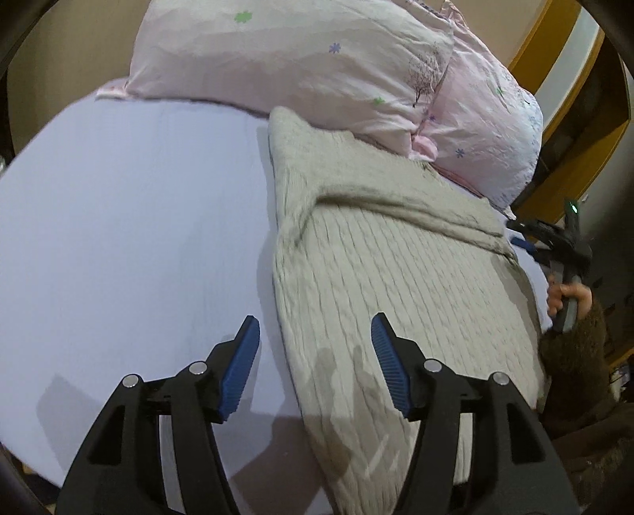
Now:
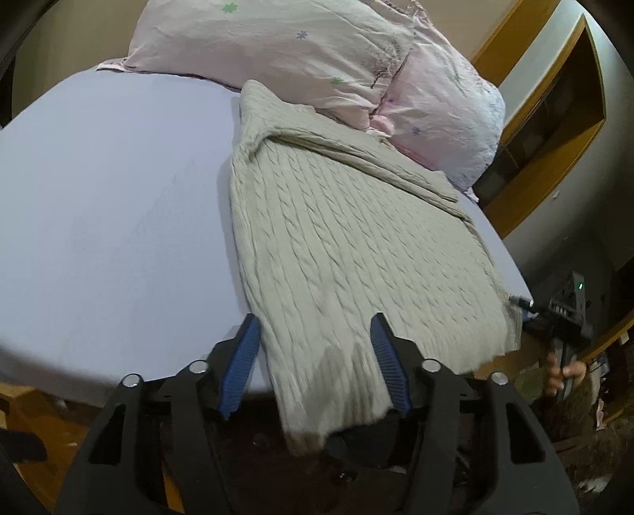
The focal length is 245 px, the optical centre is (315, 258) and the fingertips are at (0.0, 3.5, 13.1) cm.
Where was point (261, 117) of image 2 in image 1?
[300, 171]
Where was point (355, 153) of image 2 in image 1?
[409, 206]
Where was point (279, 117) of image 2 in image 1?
[321, 167]
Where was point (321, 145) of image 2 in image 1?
[372, 202]
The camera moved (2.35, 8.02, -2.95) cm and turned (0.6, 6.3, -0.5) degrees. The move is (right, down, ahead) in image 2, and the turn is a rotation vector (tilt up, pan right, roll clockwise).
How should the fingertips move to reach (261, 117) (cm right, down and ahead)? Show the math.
Match in image 1: (300, 171)
Lens distortion: too large to triangulate
Depth by eye ≈ 23.2 cm
Right of the camera ≈ -5.9 cm
Down from the camera ≈ -15.4 cm
From the fingertips = (right, down, depth) - fingertips = (-5.9, -15.4, 23.2) - (0.0, 3.5, 13.1) = (-5.9, -18.9, 10.1) cm
If I closed now, would that point be between the fingertips? no
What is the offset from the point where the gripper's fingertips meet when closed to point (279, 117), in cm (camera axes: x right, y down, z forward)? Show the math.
Match in image 1: (321, 167)
Lens distortion: too large to triangulate
Depth by eye ≈ 25.4 cm
Right of the camera ≈ -4.2 cm
Down from the camera ≈ -16.6 cm
From the fingertips = (right, down, depth) - fingertips = (-4.2, -16.6, 25.4) - (0.0, 3.5, 13.1) = (-4.2, -20.1, 12.3) cm
If I closed now, would that point be between the fingertips? no
